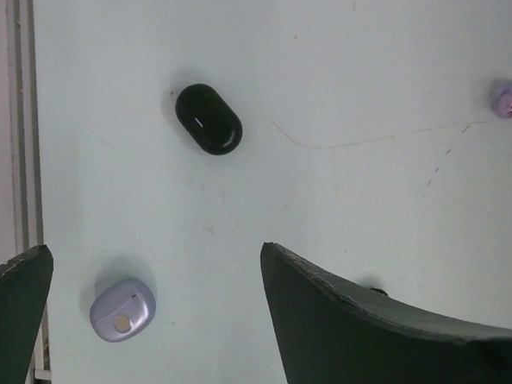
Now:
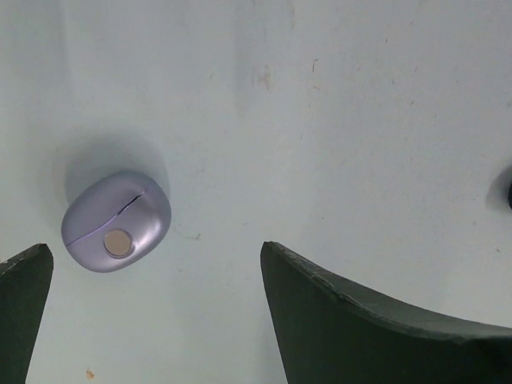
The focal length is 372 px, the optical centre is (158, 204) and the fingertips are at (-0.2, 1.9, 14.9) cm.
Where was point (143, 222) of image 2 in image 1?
[138, 311]
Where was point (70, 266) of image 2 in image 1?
[93, 337]
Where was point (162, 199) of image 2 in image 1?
[151, 297]
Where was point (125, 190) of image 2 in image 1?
[128, 291]
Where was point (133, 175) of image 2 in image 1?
[133, 281]
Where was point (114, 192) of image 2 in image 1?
[121, 292]
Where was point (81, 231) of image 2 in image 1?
[100, 315]
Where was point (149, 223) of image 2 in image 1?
[141, 312]
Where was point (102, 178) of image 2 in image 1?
[116, 282]
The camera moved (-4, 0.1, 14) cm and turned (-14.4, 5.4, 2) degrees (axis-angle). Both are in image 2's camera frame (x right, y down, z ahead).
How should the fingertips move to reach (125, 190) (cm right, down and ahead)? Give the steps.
Same point in image 1: (128, 291)
Lens distortion: small
Without the rotation = (128, 291) rotated by (14.4, -5.4, -2) degrees = (95, 198)
Parallax in x = 95 - 125 = -30 px
Pixels from centre = 95 - 158 = -63 px
Depth = (focal length · move right - pixels from centre · move ahead) / parallax = (372 · (-4) - (-63) · 14) / (-30) = (-1488 - (-882)) / (-30) = -606 / (-30) = 20.2 cm
Right of the camera = (x - centre x) · depth / focal length = (125 - 158) · 20.2 / 372 = -1.8 cm
Down from the camera = (y - centre y) · depth / focal length = (190 - 204) · 20.2 / 372 = -0.8 cm
From the fingertips = (right, down, depth) - fingertips = (-1.8, -0.8, 20.2) - (-0.2, 1.9, 14.9) = (-1.6, -2.7, 5.3) cm
Is that point where the fingertips would close? no
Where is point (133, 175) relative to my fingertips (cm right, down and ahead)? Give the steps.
Same point in image 1: (133, 281)
Lens distortion: small
Without the rotation = (133, 281) rotated by (14.4, -5.4, -2) degrees = (99, 188)
Parallax in x = 99 - 133 = -34 px
Pixels from centre = 99 - 158 = -59 px
Depth = (focal length · move right - pixels from centre · move ahead) / parallax = (372 · (-4) - (-59) · 14) / (-34) = (-1488 - (-826)) / (-34) = -662 / (-34) = 19.5 cm
Right of the camera = (x - centre x) · depth / focal length = (133 - 158) · 19.5 / 372 = -1.3 cm
Down from the camera = (y - centre y) · depth / focal length = (175 - 204) · 19.5 / 372 = -1.5 cm
From the fingertips = (right, down, depth) - fingertips = (-1.3, -1.5, 19.5) - (-0.2, 1.9, 14.9) = (-1.1, -3.4, 4.6) cm
Is that point where the fingertips would close? no
